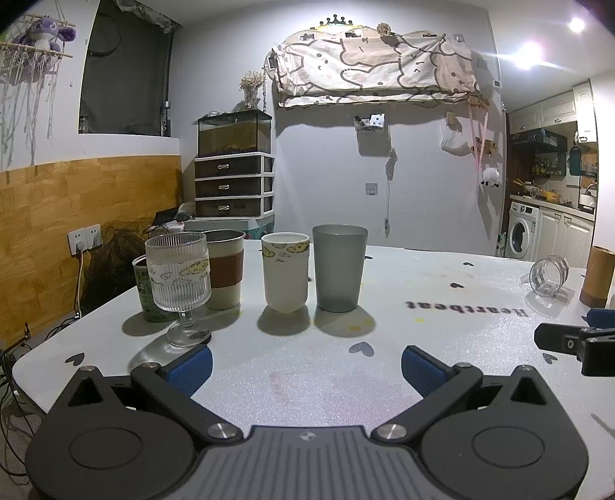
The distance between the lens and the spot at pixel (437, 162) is one thousand one hundred eighteen millimetres.
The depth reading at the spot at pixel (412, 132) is one thousand one hundred millimetres.
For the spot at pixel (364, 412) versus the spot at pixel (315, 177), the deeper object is the spot at pixel (315, 177).
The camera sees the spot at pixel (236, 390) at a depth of two hundred forty-six millimetres.
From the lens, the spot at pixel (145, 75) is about one thousand twenty-one millimetres away.
